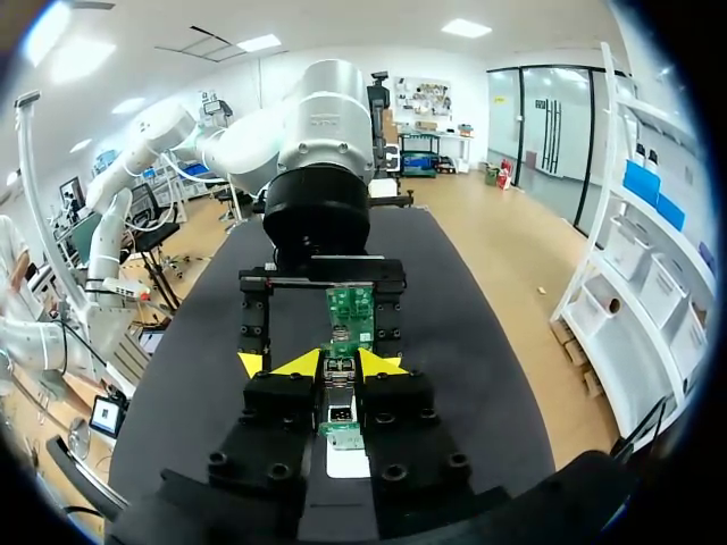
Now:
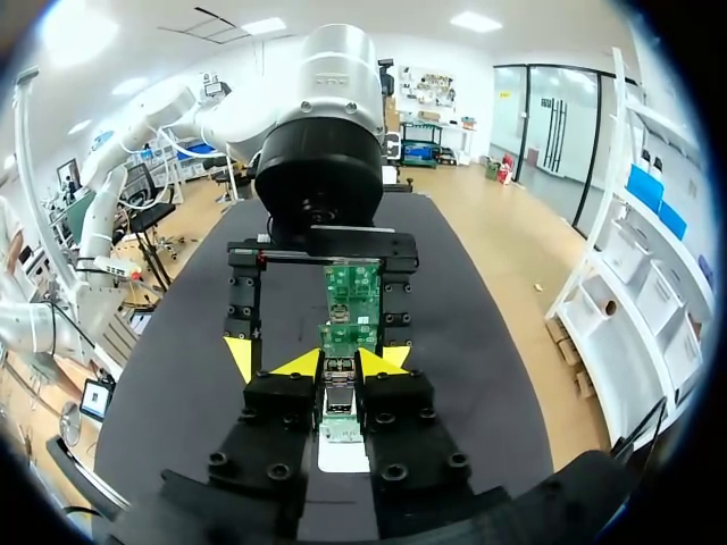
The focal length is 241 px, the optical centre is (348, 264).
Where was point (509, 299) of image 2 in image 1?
[513, 304]
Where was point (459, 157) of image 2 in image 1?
[458, 165]
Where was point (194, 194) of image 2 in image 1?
[197, 212]
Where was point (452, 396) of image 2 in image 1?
[452, 402]
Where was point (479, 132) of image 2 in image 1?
[477, 138]
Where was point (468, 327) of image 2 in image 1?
[467, 335]
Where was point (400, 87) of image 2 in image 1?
[396, 99]
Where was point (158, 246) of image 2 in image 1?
[164, 266]
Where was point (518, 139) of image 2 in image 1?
[515, 142]
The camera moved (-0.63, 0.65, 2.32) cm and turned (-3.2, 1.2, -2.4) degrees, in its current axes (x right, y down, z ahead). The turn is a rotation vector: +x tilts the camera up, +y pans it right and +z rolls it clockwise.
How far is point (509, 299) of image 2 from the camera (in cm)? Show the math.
Match in image 1: (513, 304)
Lens distortion: too large to triangulate
Depth: about 131.6 cm
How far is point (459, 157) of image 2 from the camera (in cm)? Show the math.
Match in image 1: (458, 165)
Lens distortion: too large to triangulate
Depth: about 373.3 cm
